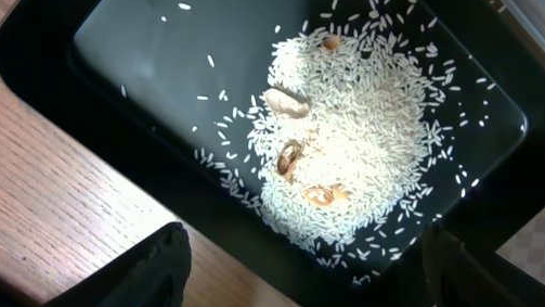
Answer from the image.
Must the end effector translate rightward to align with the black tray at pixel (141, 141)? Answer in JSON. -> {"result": false}
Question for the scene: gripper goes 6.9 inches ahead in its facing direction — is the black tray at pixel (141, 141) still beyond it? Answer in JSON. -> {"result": false}
